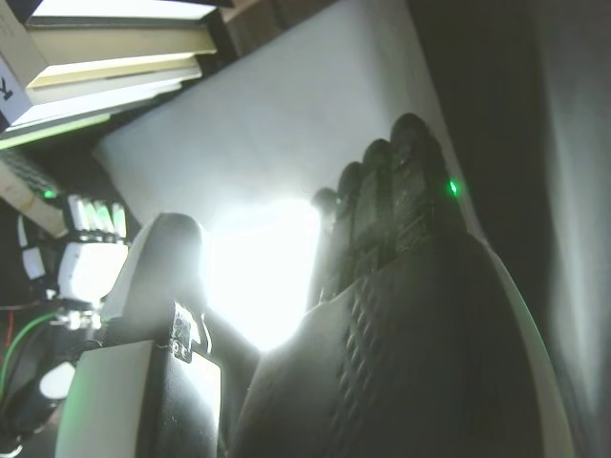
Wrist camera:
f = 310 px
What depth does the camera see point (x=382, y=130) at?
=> 28.9 centimetres
